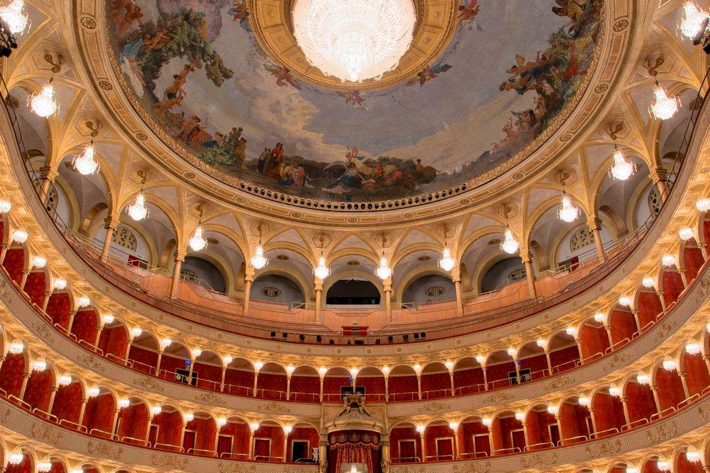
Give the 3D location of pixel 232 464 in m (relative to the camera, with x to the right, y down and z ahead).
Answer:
(-5.72, 10.74, 26.84)

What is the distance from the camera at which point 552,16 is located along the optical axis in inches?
1045

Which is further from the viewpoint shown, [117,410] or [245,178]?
[245,178]

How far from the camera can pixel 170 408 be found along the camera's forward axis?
2779 centimetres

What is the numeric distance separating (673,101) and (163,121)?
21944mm

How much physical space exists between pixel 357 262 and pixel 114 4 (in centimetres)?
1971

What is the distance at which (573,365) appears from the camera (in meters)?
26.6

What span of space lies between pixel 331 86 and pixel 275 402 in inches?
660

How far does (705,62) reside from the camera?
68.8 ft

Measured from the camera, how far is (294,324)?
33706 millimetres

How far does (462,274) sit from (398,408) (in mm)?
9655

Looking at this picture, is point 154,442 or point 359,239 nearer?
point 154,442

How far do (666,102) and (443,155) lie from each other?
16.7m

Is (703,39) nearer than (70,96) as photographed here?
Yes

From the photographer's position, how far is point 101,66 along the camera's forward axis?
80.5 ft

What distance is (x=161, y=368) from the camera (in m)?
29.3

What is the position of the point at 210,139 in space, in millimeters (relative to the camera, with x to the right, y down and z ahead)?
(-7605, -4996, 31253)

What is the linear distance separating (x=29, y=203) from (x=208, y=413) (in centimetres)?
1316

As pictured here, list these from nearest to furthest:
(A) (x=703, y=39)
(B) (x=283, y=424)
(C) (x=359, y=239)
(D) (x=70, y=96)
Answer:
(A) (x=703, y=39) < (D) (x=70, y=96) < (B) (x=283, y=424) < (C) (x=359, y=239)

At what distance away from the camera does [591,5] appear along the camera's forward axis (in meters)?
24.8

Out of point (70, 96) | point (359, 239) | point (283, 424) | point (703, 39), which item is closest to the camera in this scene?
point (703, 39)

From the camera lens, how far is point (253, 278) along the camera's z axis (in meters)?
34.1

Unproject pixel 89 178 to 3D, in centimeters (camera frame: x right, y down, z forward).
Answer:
(-1333, -284, 2975)
